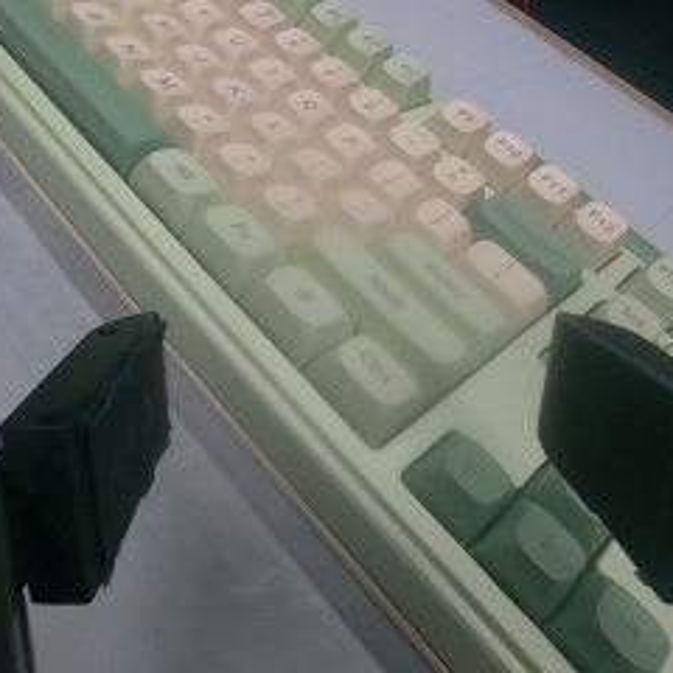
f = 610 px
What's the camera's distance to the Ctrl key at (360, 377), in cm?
About 12.8 centimetres from the camera.
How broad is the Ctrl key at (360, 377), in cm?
About 2.2 centimetres.
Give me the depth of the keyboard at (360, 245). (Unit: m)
Maybe 0.159 metres.
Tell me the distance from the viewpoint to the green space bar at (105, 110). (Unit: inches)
Its depth is about 6.3 inches.
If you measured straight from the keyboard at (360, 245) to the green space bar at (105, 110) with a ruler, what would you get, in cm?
Estimated: 7.7 centimetres.
